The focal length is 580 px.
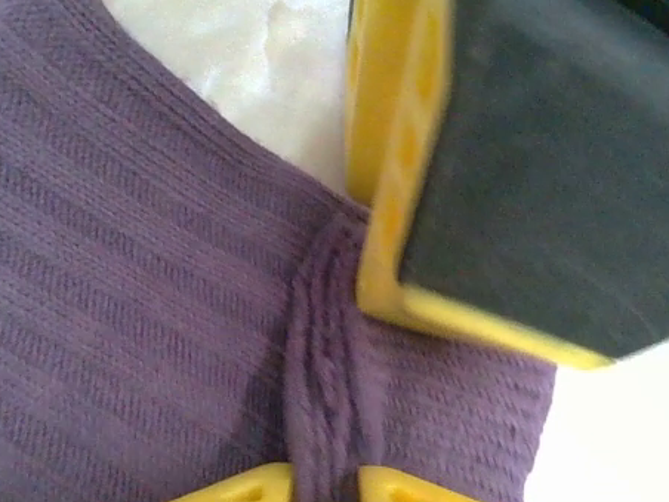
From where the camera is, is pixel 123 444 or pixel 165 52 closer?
pixel 123 444

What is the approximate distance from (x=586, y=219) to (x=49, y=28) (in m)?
0.105

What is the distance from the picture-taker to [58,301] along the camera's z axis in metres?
0.098

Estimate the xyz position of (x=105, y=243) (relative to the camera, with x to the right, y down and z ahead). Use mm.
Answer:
(-41, -1, 105)

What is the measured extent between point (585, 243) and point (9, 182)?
95mm

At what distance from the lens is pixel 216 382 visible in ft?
0.329

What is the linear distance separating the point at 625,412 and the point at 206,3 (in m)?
0.138

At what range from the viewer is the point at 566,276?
0.068 meters

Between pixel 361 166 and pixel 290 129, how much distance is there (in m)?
0.020

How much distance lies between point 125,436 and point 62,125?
59 mm

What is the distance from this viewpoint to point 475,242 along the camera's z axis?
0.211 ft

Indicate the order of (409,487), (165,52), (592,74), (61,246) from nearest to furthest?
(592,74) < (409,487) < (61,246) < (165,52)

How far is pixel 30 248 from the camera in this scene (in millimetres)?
100

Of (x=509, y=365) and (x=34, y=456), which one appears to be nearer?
(x=34, y=456)

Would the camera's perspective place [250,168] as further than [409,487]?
Yes

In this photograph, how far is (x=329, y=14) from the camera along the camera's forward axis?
0.500 ft

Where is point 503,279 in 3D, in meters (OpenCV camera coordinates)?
(0.020, 0.003, 0.069)

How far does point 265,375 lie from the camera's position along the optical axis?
0.336ft

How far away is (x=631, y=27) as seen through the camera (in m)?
0.052

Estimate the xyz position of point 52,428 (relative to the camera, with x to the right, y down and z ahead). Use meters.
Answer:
(-0.045, 0.029, 0.091)

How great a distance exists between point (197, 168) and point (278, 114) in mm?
29

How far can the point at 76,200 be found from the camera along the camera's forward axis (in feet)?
0.347

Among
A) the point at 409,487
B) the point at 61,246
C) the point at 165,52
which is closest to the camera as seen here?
the point at 409,487
